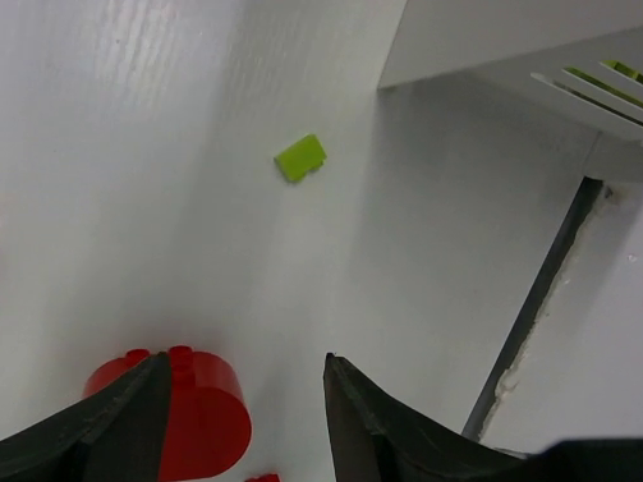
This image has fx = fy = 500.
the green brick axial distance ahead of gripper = 8 cm
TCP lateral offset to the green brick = 2 cm to the right
